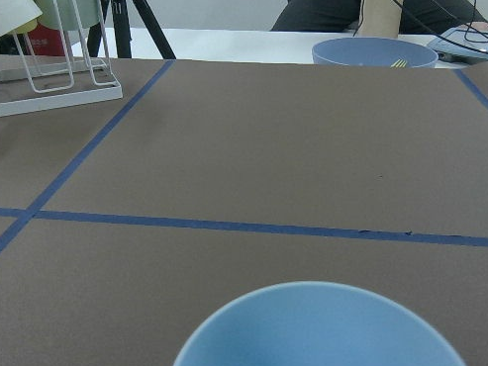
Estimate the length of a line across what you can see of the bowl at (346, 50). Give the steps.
Real size ~ 19.9 cm
Opposite edges: (312, 50), (436, 53)
Size in pixels = sqrt((436 - 312)**2 + (53 - 50)**2) = 124 px
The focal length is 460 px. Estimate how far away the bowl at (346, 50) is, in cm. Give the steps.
Depth = focal length * real size / size in pixels = 460 * 19.9 / 124 = 73.8 cm
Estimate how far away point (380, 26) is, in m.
1.170
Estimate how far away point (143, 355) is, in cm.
23.0
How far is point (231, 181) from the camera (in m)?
0.375
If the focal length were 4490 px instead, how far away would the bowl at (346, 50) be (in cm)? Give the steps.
Depth = focal length * real size / size in pixels = 4490 * 19.9 / 124 = 720.6 cm
